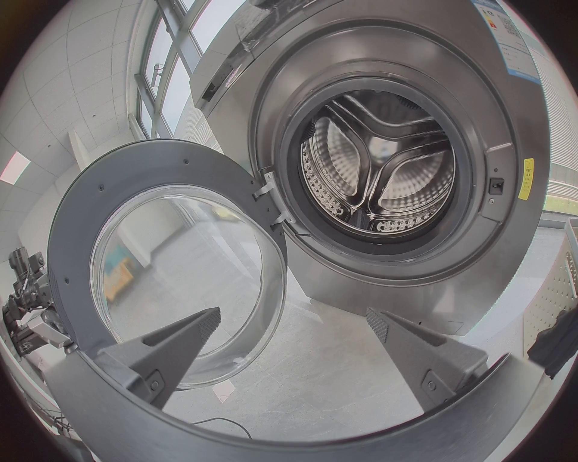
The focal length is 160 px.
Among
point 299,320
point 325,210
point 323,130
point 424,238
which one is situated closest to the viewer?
point 424,238

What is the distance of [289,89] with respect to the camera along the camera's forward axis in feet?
0.57

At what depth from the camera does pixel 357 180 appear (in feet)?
1.59

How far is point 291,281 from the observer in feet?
2.50

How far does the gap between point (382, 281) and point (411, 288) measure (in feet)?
0.21

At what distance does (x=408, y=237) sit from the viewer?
0.847ft

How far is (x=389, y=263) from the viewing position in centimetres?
27.0

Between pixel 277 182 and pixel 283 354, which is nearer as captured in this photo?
pixel 277 182

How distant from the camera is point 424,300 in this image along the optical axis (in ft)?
0.86

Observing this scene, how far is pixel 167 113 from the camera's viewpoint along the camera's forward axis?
4.938ft

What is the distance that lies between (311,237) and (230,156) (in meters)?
0.27

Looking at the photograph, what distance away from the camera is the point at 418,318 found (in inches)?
12.08

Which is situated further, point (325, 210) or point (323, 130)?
point (323, 130)

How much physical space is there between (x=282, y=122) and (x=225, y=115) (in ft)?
0.46

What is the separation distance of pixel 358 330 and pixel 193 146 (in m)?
0.65

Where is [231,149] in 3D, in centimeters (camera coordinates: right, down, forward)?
(-13.3, -18.5, 31.8)

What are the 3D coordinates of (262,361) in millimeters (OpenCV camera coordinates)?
(-101, 481, 469)

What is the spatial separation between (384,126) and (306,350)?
2.392ft

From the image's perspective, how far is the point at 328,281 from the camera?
437mm

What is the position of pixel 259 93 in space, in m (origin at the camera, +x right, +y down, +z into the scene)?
(-0.047, -0.218, 0.195)

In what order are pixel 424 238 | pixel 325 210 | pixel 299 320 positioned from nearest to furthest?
pixel 424 238 < pixel 325 210 < pixel 299 320

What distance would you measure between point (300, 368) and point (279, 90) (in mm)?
695

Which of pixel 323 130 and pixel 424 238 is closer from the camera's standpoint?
pixel 424 238
